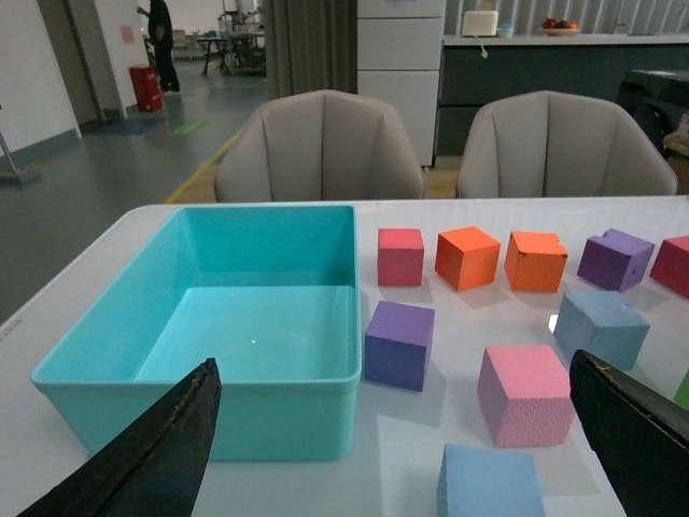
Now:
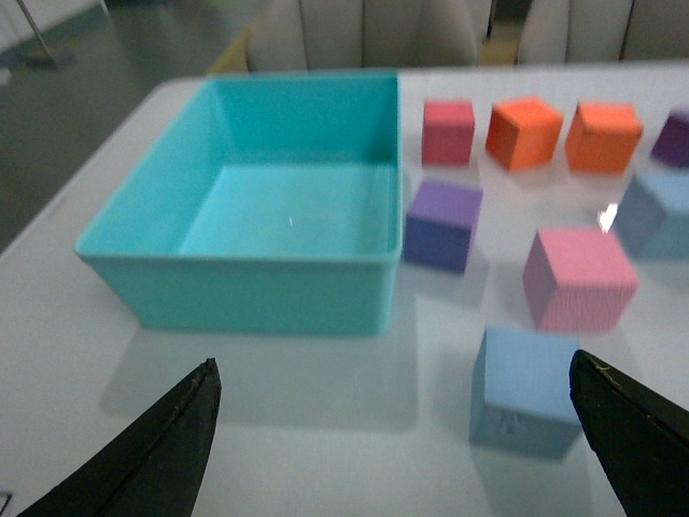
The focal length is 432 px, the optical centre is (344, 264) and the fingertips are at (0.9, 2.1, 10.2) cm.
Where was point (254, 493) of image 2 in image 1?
out of view
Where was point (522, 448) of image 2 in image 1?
out of view
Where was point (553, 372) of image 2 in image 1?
[512, 491]
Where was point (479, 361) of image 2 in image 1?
[441, 482]
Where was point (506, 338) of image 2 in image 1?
[465, 457]
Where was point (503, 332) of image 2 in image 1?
[462, 450]
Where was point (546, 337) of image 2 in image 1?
[503, 453]
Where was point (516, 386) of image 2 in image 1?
[477, 507]
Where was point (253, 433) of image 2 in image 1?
out of view
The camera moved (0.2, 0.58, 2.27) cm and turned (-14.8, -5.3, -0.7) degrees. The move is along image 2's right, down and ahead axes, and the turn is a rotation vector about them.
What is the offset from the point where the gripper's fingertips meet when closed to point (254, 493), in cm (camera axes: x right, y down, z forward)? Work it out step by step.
Same point in image 1: out of view, so can't triangulate
Estimated depth ≈ 28.2 cm
Right of the camera ≈ -5.9 cm
Down from the camera ≈ 15.1 cm
From the fingertips = (right, down, depth) − fingertips = (-5.9, 15.1, 28.2) − (0.9, 2.1, 10.2) = (-6.8, 13.0, 18.0) cm
Between the fingers? no
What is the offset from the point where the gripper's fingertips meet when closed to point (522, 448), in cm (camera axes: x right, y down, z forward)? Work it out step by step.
Same point in image 1: out of view, so can't triangulate
Estimated depth ≈ 27.8 cm
Right of the camera ≈ 11.6 cm
Down from the camera ≈ 12.0 cm
From the fingertips = (right, down, depth) − fingertips = (11.6, 12.0, 27.8) − (0.9, 2.1, 10.2) = (10.7, 9.9, 17.6) cm
Between the fingers? no
